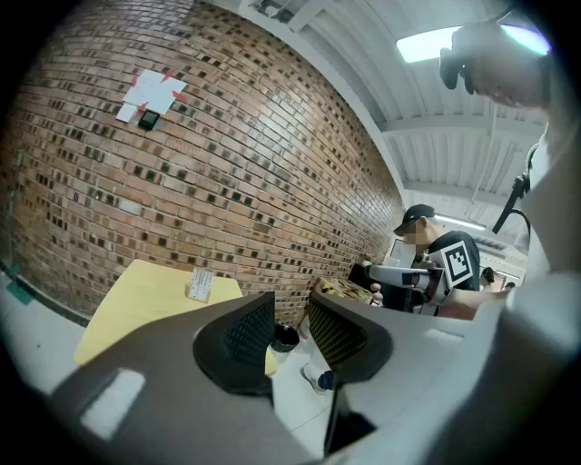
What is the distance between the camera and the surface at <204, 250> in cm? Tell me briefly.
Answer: Depth: 69.2 cm.
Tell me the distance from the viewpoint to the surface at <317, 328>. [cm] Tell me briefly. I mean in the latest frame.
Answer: About 8.7 cm.
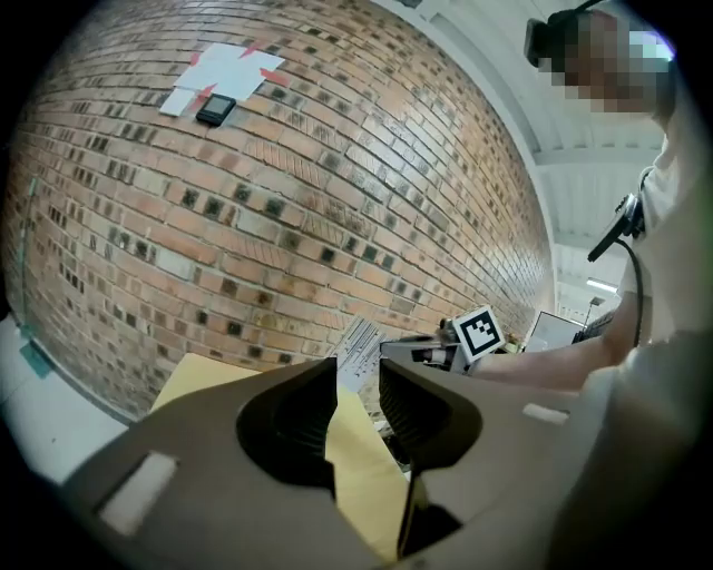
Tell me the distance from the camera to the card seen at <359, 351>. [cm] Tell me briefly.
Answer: 28.7 cm, roughly.
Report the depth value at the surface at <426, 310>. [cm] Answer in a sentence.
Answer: The depth is 68.5 cm.
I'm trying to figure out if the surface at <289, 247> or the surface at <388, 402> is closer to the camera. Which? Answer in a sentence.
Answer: The surface at <388, 402> is nearer.
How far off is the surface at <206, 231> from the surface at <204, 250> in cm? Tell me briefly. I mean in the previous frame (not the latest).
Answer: Just about 11.2 cm.
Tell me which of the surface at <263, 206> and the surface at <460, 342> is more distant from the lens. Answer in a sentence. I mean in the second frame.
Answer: The surface at <263, 206> is deeper.
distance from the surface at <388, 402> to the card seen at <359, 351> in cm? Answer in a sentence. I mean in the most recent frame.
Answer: I get 20.6 cm.
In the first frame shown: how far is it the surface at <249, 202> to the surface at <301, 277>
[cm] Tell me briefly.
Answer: Estimated: 78.5 cm.
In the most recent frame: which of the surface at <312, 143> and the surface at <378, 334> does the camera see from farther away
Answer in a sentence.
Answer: I'd go with the surface at <312, 143>.
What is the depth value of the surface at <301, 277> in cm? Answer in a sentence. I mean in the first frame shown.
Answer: The depth is 116.9 cm.
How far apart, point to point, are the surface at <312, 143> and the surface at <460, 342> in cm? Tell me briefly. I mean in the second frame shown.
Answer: About 56.2 cm.
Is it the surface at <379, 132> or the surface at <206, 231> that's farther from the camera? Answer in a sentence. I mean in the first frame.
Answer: The more distant is the surface at <379, 132>.
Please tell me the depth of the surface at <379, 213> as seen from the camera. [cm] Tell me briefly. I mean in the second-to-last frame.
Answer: 173.9 cm or so.
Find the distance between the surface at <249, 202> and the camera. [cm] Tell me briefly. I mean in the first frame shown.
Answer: 76.9 cm.
